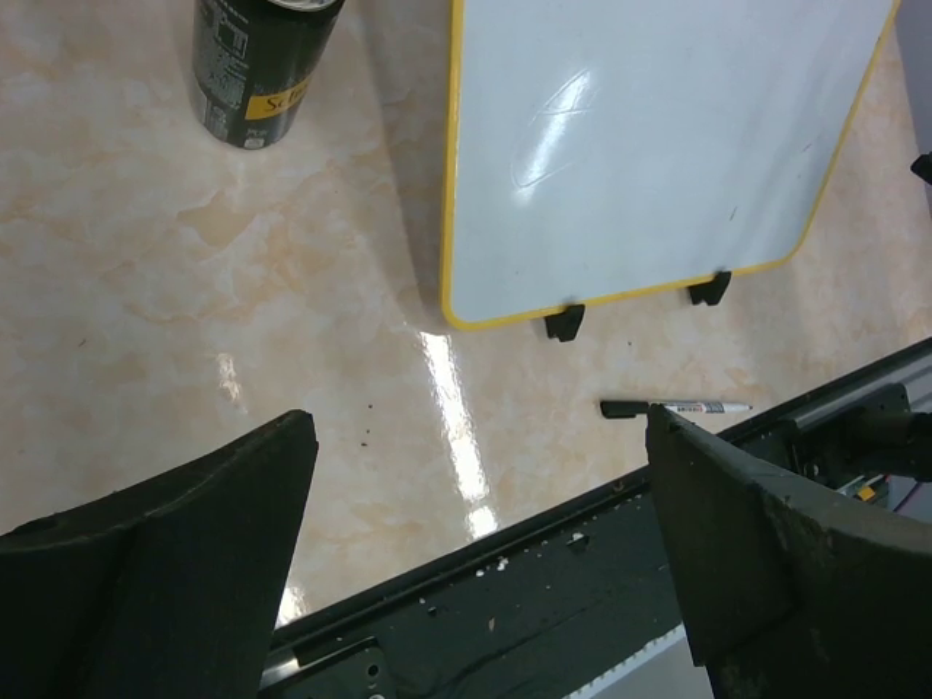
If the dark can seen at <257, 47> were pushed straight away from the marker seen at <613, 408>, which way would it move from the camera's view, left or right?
Left
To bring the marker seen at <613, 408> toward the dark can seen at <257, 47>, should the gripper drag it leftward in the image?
Yes
